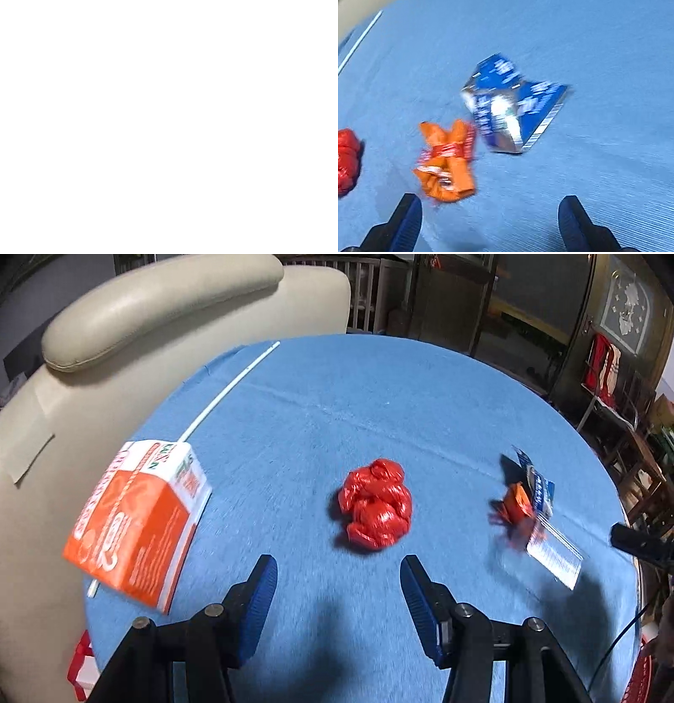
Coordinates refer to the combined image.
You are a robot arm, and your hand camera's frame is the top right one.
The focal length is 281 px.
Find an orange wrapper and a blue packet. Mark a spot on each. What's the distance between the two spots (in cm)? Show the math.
Orange wrapper: at (447, 163), depth ≈ 22.7 cm
Blue packet: at (510, 108), depth ≈ 22.8 cm
Offset across the image ≈ 6.9 cm
Depth offset = 22.8 − 22.7 = 0.1 cm
Straight-line distance = √(offset across the image² + depth offset²) = √(6.9² + 0.1²) = 6.9 cm
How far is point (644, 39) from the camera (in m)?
0.23
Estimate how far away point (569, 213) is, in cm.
10.2
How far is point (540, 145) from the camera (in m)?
0.22
